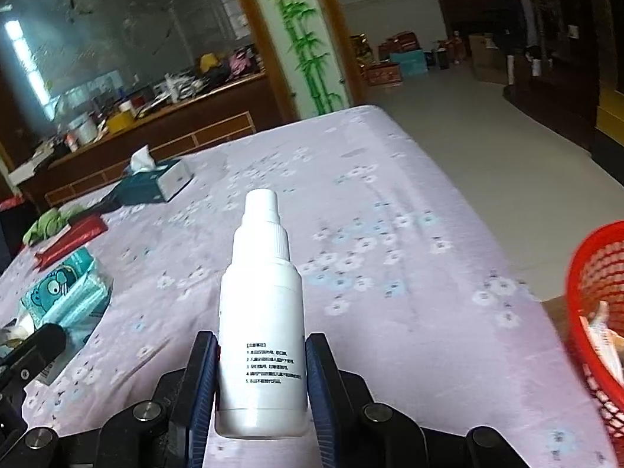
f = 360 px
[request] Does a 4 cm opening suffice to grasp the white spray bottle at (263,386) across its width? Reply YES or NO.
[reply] YES
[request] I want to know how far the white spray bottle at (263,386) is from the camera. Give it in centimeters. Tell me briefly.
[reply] The camera sees the white spray bottle at (263,386) at a depth of 9.9 cm.
